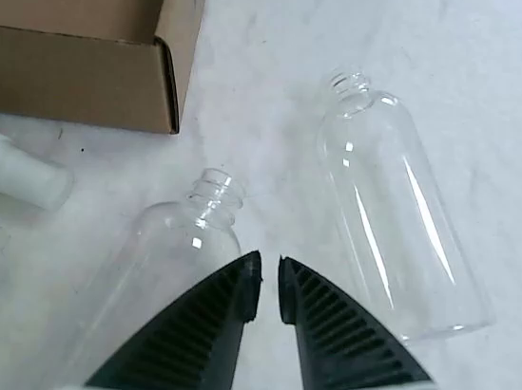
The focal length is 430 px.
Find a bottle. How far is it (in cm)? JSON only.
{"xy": [411, 272], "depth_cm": 18.6}
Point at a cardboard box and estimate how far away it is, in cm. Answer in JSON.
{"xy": [101, 56], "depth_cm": 14.4}
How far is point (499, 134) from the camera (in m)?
0.222
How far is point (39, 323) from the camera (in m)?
0.155
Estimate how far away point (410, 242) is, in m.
0.192
